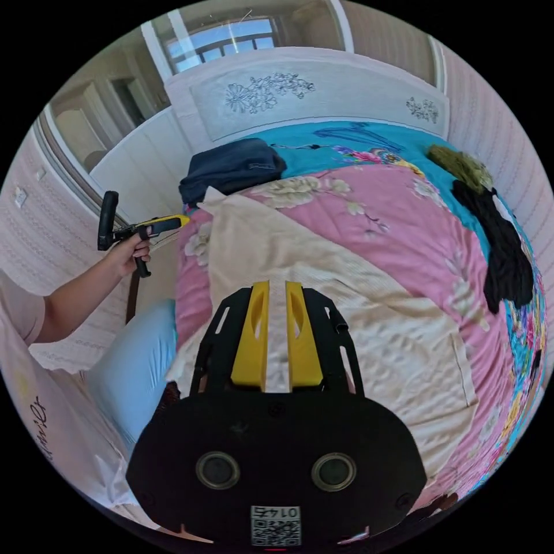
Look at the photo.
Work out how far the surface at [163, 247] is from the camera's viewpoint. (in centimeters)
About 123.4 cm
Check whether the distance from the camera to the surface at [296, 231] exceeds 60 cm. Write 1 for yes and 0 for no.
0
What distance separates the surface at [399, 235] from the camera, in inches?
About 10.5 in
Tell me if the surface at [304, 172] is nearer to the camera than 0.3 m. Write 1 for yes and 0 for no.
0
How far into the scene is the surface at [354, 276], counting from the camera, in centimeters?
About 24.3 cm
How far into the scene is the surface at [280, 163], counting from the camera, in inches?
About 15.0 in
